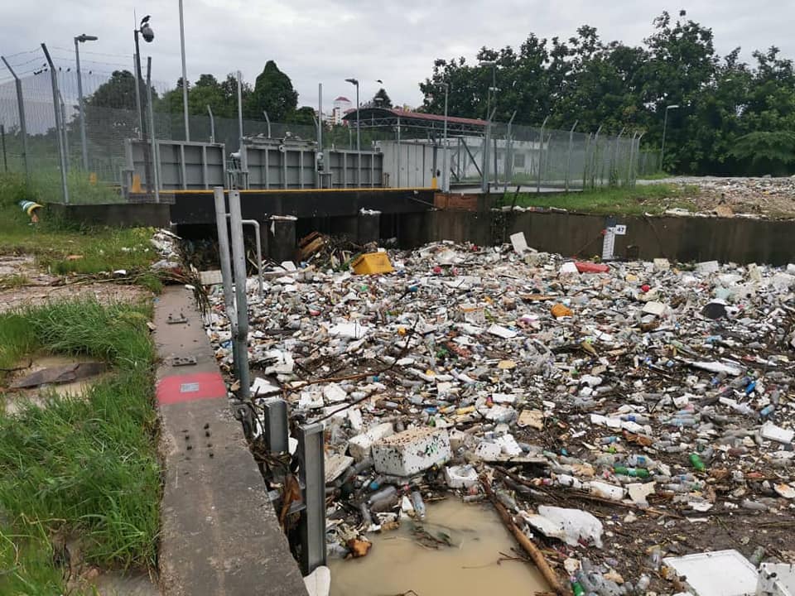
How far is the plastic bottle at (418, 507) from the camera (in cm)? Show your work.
Endpoints: (414, 491), (423, 519)
True size ≈ 20.0 cm
Size in the image = √((423 - 414)² + (519 - 491)²) = 29 px
Focal length ≈ 560 px
Distance = focal length × true size / size in the image = 560 × 20.0 / 29 = 386.2 cm
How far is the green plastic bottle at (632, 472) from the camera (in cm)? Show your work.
Endpoints: (614, 470), (650, 474)
True size ≈ 27.2 cm
Size in the image = √((650 - 614)² + (474 - 470)²) = 36 px
Distance = focal length × true size / size in the image = 560 × 27.2 / 36 = 423.1 cm
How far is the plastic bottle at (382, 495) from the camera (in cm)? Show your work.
Endpoints: (368, 503), (395, 488)
True size ≈ 21.6 cm
Size in the image = √((395 - 368)² + (503 - 488)²) = 31 px
Distance = focal length × true size / size in the image = 560 × 21.6 / 31 = 390.2 cm
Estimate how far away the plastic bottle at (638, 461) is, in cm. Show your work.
Endpoints: (625, 460), (655, 463)
True size ≈ 23.0 cm
Size in the image = √((655 - 625)² + (463 - 460)²) = 30 px
Distance = focal length × true size / size in the image = 560 × 23.0 / 30 = 429.3 cm
